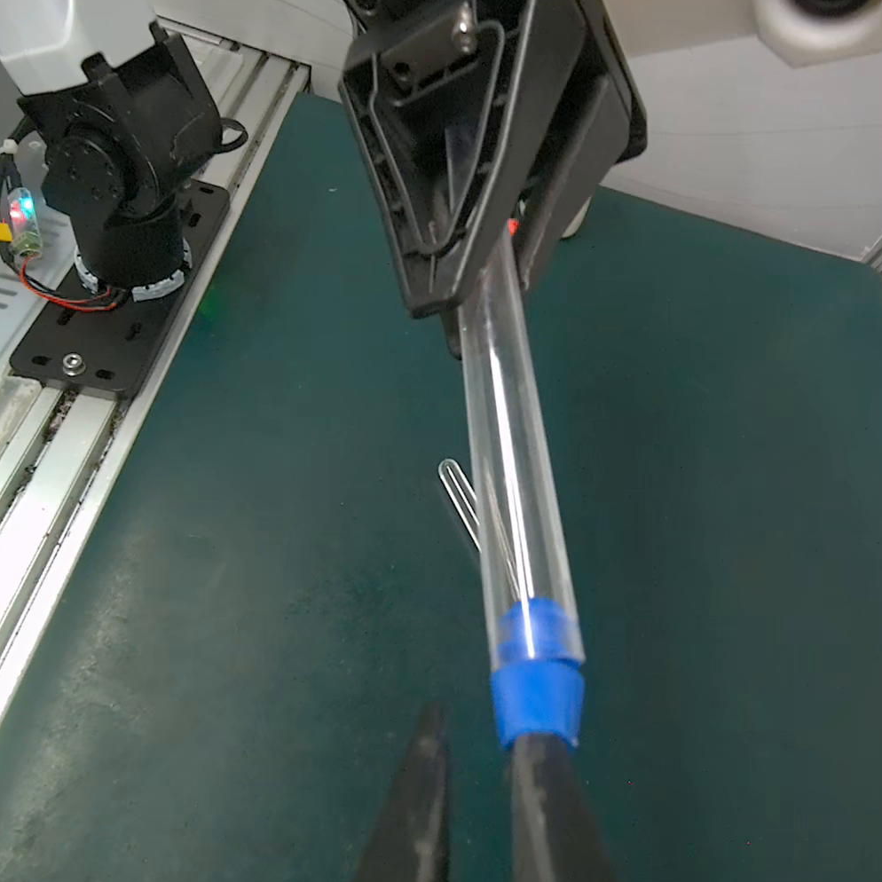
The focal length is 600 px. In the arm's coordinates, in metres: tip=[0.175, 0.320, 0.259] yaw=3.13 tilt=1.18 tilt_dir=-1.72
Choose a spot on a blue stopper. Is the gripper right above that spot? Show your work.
Blue stopper: at (534, 689)
Where the gripper would land: (306, 862)
Offset right in the image ≈ 0.005 m
Offset up in the image ≈ 0.005 m
Image right, in the arm's axes = (cos(yaw), sin(yaw)) = (cos(3.13), sin(3.13)) = (-1.000, 0.012)
Image up, in the arm's axes = (-sin(yaw), cos(yaw)) = (-0.012, -1.000)
Move = offset right * image right + offset up * image up = 0.005 * (-1.000, 0.012) + 0.005 * (-0.012, -1.000) = (-0.005, -0.005) m
Goal = tip + move = (0.175, 0.320) + (-0.005, -0.005) = (0.170, 0.315) m
Length of the move = sqrt((-0.005)^2 + (-0.005)^2) = 0.007 m
Lined up (within 0.02 m)? 0.007 < 0.02, so yes
